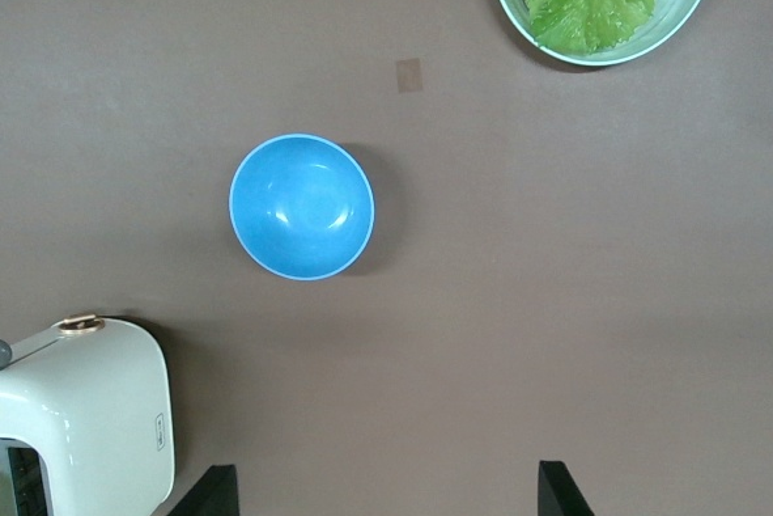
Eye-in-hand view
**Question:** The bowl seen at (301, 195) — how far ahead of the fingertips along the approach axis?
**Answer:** 14.0in ahead.

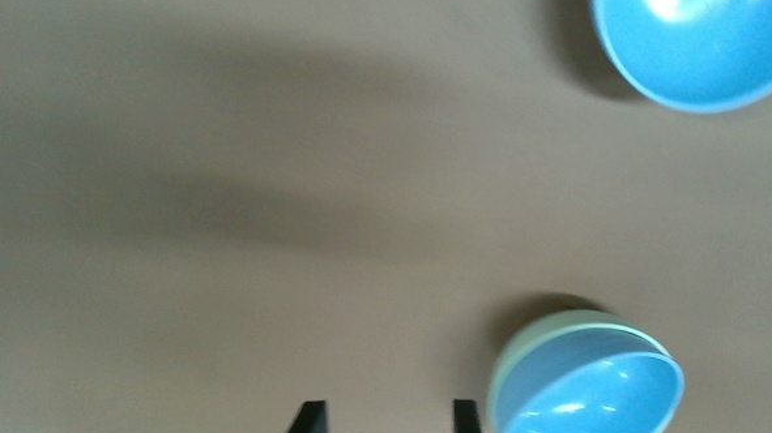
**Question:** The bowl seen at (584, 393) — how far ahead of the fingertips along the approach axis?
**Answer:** 8.6in ahead.

